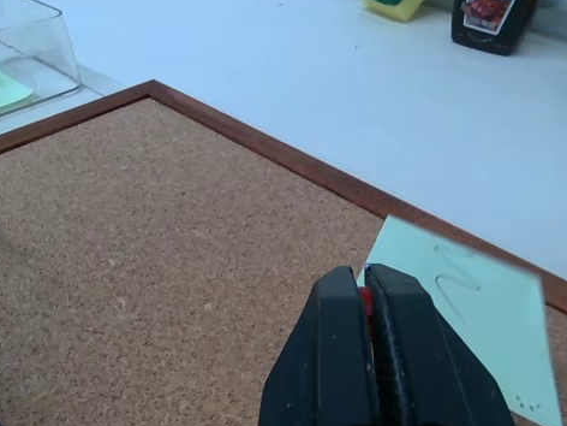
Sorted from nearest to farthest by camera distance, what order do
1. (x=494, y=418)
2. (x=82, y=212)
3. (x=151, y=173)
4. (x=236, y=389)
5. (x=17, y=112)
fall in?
1. (x=494, y=418)
2. (x=236, y=389)
3. (x=82, y=212)
4. (x=151, y=173)
5. (x=17, y=112)

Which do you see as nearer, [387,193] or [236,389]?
[236,389]

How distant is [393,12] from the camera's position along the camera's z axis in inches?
19.82

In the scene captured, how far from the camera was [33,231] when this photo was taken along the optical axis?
0.765 feet

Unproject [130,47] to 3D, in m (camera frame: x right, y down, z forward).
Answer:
(-0.138, -0.150, 0.444)

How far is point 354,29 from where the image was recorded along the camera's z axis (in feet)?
1.597

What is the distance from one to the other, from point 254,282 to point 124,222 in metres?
0.078

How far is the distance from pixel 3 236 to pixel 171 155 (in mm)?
98

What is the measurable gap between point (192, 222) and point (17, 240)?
82 millimetres

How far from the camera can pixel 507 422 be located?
5.8 cm

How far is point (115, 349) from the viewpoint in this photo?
179 mm

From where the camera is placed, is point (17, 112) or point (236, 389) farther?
point (17, 112)

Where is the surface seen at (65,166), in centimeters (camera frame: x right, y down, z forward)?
(-12.4, -2.6, 27.8)

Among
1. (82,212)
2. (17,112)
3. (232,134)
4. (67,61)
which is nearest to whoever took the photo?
(82,212)

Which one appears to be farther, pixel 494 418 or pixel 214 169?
pixel 214 169

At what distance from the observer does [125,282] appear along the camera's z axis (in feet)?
0.676

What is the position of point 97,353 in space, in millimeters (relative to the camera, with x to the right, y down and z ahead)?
(-69, 53, 178)

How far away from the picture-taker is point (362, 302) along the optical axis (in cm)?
7.7

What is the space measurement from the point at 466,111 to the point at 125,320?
0.282 meters

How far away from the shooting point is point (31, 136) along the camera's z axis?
0.992 ft

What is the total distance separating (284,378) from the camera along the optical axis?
66mm

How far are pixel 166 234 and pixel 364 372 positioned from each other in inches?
7.14

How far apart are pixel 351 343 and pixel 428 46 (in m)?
0.444
